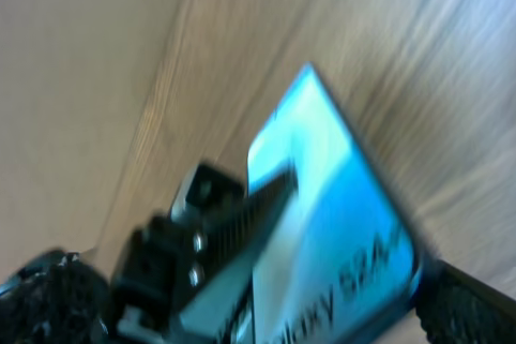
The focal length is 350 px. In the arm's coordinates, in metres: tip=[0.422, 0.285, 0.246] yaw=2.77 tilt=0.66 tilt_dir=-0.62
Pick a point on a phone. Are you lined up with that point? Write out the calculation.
Phone: at (342, 270)
Spot straight below the gripper: (321, 228)
Error right in the picture: about 0.014 m
Error up in the picture: about -0.004 m
Picture right, in the arm's axes = (cos(yaw), sin(yaw)) = (cos(2.77), sin(2.77)) = (-0.932, 0.363)
Picture up, in the arm's axes = (-sin(yaw), cos(yaw)) = (-0.363, -0.932)
Move = error right * picture right + error up * picture up = 0.014 * (-0.932, 0.363) + (-0.004) * (-0.363, -0.932) = (-0.012, 0.009) m
Goal = tip + move = (0.422, 0.285) + (-0.012, 0.009) = (0.410, 0.294) m
Distance to move = sqrt((-0.012)^2 + 0.009^2) = 0.015 m
Lined up (within 0.02 m)? 0.015 < 0.02, so yes
